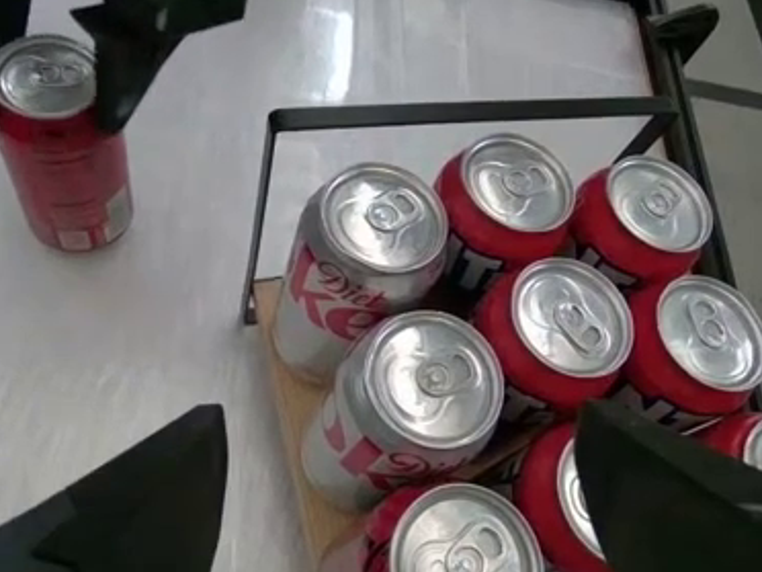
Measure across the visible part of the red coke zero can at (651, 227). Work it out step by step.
Actual size ≈ 6.1 cm
Edge pixels: (582, 182), (695, 257)
Size in pixels = √((695 - 582)² + (257 - 182)²) = 136 px
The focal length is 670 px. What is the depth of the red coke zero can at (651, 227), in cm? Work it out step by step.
Depth = focal length × actual size / size in pixels = 670 × 6.1 / 136 = 30.1 cm
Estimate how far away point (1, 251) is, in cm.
42.1
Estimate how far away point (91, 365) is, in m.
0.402
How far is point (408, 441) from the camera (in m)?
0.241
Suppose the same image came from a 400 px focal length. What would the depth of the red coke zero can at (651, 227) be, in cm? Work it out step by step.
Depth = focal length × actual size / size in pixels = 400 × 6.1 / 136 = 17.9 cm
